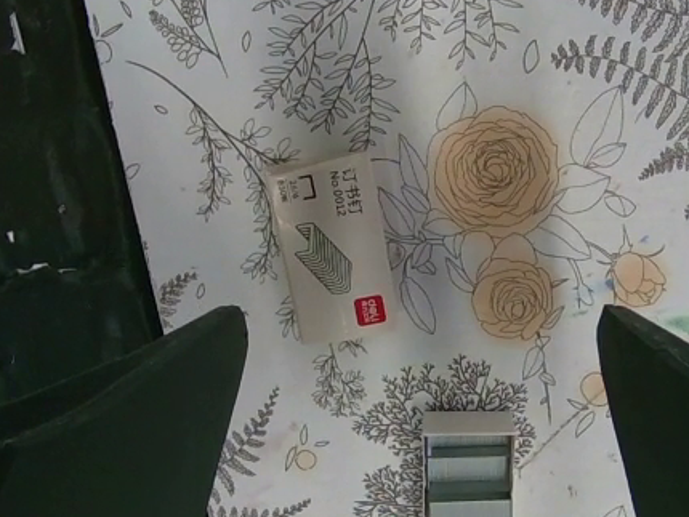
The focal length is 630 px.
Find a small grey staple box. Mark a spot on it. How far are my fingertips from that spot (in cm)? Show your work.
Where the fingertips would meet: pixel (420, 320), depth ≈ 14.9 cm
Small grey staple box: pixel (467, 444), depth ≈ 20.5 cm
Forward = object depth − fingertip depth = 20.5 − 14.9 = 5.6 cm
Right of the fingertips ≈ 1.5 cm
Down from the fingertips ≈ 4.8 cm
Distance = √(forward² + right² + down²) = √(5.6² + 1.5² + 4.8²) = 7.5 cm
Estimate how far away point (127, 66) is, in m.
0.188
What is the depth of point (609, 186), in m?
0.194
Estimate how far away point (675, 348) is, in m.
0.112
